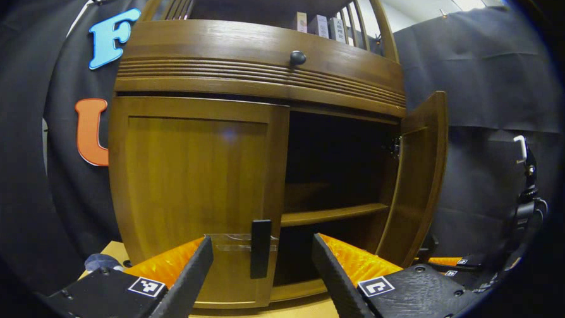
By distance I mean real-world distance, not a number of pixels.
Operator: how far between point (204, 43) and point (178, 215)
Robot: 29.6 cm
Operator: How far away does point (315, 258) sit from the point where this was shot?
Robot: It's roughly 13.2 cm from the lens.
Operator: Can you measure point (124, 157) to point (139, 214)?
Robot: It's about 10.3 cm.
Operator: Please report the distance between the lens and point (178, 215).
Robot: Maybe 27.1 cm.
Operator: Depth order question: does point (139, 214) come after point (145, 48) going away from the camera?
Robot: yes
